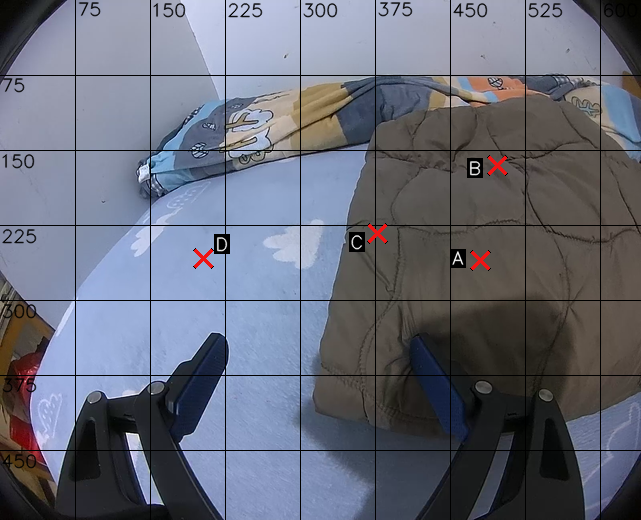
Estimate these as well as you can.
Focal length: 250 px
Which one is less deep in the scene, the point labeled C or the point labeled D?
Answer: point labeled C
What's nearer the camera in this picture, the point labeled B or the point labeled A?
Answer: point labeled A
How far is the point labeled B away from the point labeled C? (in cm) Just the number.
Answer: 11.0
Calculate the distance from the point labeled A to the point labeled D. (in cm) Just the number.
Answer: 32.1
